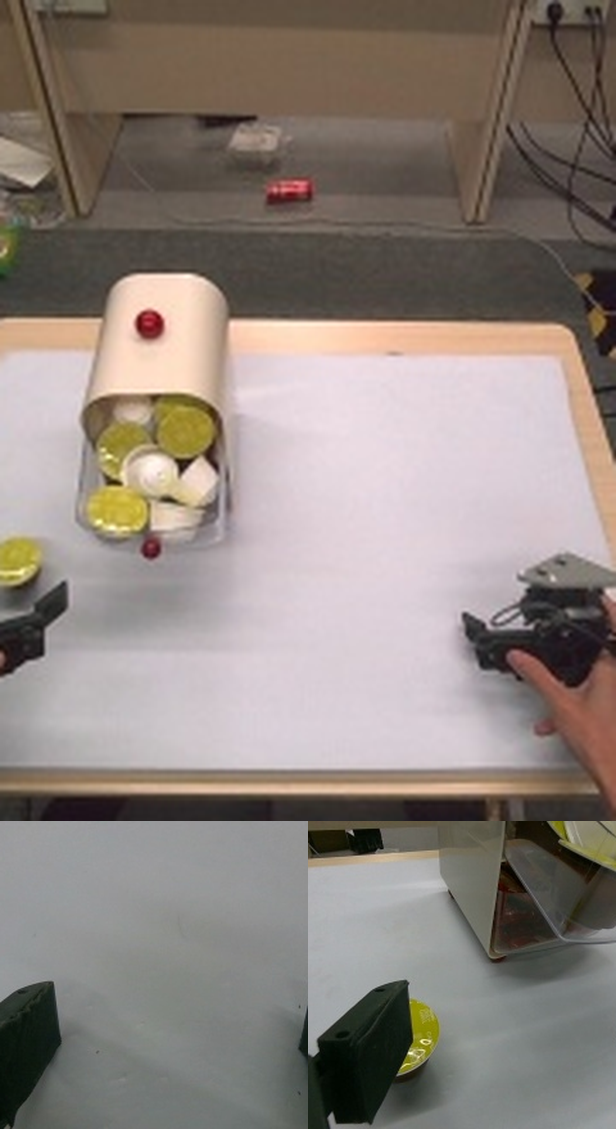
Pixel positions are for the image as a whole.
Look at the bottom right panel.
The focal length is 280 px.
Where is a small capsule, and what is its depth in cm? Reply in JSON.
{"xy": [420, 1036], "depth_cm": 16.1}
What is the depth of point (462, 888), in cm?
26.7
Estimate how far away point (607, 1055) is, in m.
0.203
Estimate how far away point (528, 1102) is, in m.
0.174
